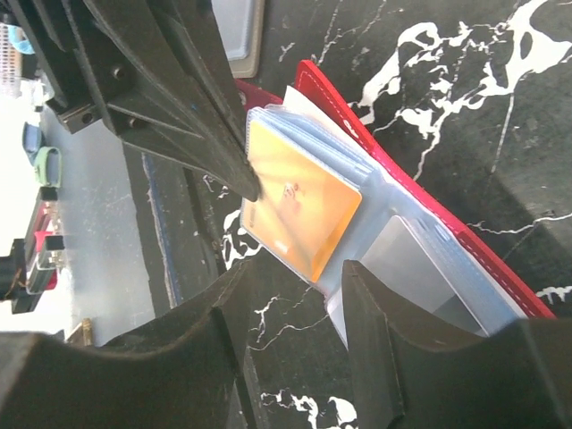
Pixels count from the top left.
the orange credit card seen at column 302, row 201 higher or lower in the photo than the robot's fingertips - Higher.
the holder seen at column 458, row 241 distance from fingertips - 5.9 centimetres.
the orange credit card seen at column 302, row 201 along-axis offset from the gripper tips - 2.9 centimetres.
